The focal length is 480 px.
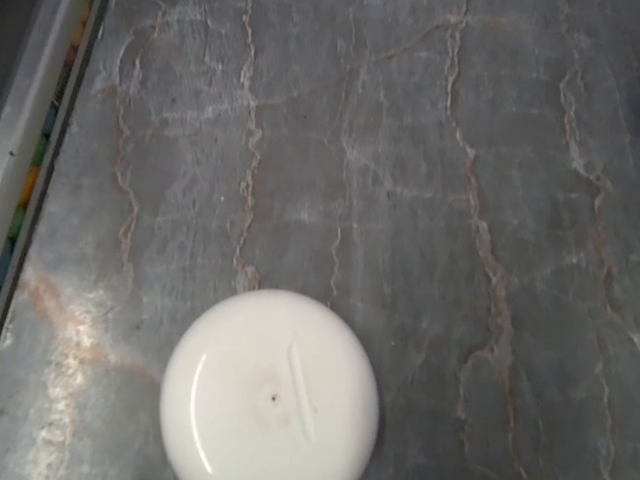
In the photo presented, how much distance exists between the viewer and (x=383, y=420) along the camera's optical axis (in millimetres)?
125

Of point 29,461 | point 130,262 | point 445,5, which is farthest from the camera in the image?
point 445,5

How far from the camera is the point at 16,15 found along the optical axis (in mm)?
139

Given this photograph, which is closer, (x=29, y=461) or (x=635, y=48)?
(x=29, y=461)

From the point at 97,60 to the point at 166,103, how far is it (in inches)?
1.03

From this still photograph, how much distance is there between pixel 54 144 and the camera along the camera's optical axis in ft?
0.45

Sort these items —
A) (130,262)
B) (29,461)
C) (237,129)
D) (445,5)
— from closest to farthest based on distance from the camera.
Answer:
(29,461) → (130,262) → (237,129) → (445,5)

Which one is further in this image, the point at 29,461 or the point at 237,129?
the point at 237,129

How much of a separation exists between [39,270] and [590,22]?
200 millimetres

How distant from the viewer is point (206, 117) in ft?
0.48

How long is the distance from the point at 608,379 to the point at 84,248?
14.7 cm

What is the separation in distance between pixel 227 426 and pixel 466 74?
13.2 centimetres

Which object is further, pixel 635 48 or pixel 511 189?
pixel 635 48

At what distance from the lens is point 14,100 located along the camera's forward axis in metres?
0.14

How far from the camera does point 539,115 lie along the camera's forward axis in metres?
0.17

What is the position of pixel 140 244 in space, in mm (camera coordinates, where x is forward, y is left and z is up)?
(129, 50, -1)

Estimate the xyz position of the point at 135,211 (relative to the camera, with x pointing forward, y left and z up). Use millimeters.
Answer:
(132, 52, 8)

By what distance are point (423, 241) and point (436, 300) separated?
0.055 feet

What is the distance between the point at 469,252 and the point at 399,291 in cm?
2.5

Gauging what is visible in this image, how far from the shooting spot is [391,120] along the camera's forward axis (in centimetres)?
15.8

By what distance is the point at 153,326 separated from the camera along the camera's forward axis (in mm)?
122

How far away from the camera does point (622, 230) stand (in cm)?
15.8

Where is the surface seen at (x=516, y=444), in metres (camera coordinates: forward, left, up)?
(0.129, -0.050, -0.050)
